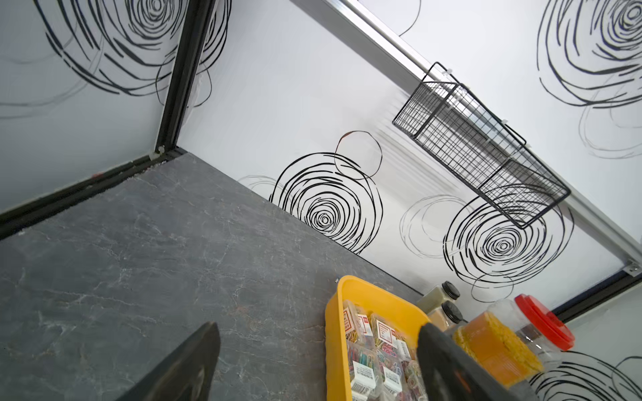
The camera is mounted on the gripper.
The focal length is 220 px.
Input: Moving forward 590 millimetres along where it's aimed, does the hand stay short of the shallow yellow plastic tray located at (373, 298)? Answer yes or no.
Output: No
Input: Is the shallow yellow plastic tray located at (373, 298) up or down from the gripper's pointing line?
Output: Down
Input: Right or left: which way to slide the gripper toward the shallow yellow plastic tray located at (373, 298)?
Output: right
